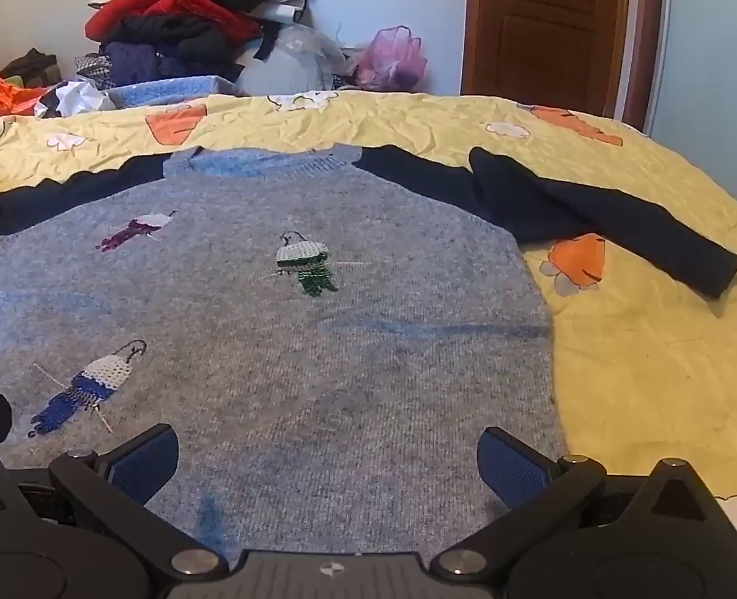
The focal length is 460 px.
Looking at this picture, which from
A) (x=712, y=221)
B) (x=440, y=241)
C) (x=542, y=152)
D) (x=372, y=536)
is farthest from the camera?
(x=542, y=152)

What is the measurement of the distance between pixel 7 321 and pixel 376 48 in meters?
1.95

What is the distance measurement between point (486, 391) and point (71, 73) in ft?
9.35

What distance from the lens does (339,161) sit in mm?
428

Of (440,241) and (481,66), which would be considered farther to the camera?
(481,66)

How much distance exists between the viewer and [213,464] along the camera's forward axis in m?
0.17

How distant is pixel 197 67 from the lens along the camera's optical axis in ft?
4.71

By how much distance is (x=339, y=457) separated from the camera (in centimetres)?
18.1

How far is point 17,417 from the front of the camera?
0.595 ft

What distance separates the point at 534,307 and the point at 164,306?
8.59 inches

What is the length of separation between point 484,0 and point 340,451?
91.94 inches

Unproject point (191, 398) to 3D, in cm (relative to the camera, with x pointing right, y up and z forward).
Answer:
(-8.3, -4.6, 20.2)

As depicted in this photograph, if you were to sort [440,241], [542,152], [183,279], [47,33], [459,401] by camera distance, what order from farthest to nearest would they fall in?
1. [47,33]
2. [542,152]
3. [440,241]
4. [183,279]
5. [459,401]

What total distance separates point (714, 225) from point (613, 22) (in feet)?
7.27

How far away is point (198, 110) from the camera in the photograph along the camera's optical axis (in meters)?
0.60

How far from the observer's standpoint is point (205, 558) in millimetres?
54

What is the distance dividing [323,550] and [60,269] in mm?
276

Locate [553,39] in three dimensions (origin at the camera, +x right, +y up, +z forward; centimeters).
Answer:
(96.9, 133.3, 193.6)

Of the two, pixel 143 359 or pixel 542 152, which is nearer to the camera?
pixel 143 359

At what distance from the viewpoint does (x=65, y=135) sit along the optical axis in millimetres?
513

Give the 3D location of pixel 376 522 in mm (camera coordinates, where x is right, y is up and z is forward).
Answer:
(4, -84, 159)

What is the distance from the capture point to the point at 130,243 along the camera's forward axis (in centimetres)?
31.2

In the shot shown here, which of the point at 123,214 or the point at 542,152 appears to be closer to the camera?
the point at 123,214
